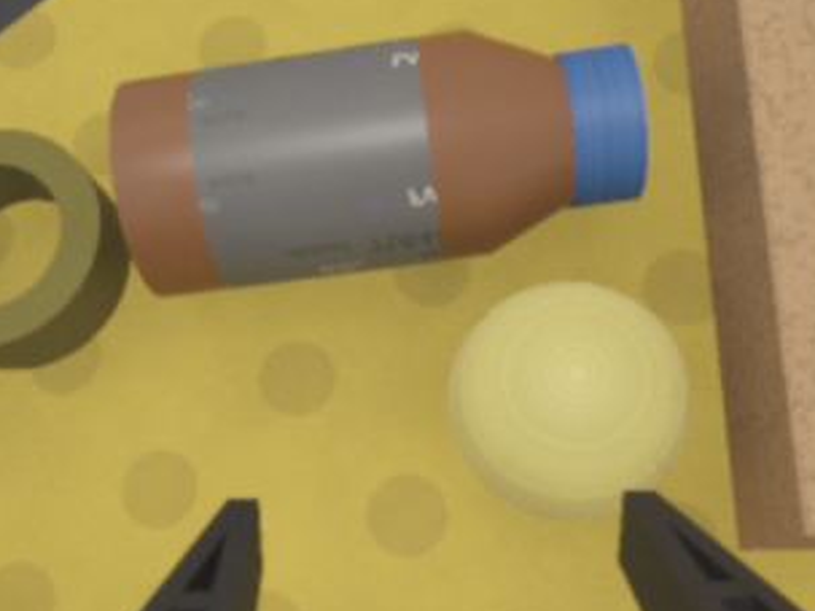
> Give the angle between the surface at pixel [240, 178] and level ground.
27°.
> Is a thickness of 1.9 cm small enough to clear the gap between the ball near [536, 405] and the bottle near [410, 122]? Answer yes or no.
No.
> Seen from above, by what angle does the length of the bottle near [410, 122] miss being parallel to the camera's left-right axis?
6°.
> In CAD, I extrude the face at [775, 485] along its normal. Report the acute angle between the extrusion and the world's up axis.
90°.
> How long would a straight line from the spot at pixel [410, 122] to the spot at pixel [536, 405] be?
5.4 cm.
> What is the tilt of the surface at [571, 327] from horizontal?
23°.
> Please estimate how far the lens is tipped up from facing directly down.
18°.
